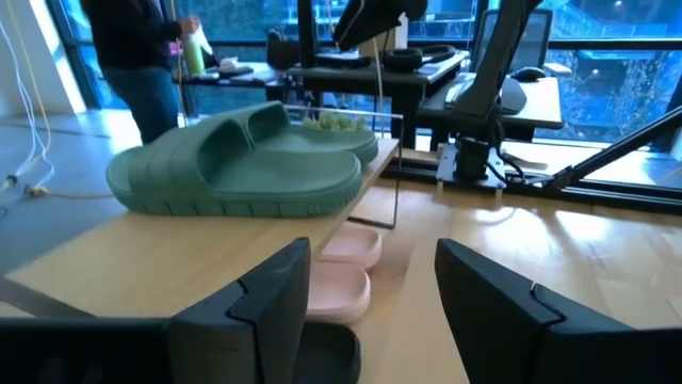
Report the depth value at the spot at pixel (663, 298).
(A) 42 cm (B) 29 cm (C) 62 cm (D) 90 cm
A
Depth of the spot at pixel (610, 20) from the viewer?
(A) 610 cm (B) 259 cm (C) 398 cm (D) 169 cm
B
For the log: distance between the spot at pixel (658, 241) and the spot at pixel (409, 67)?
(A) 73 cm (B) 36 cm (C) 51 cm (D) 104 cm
A
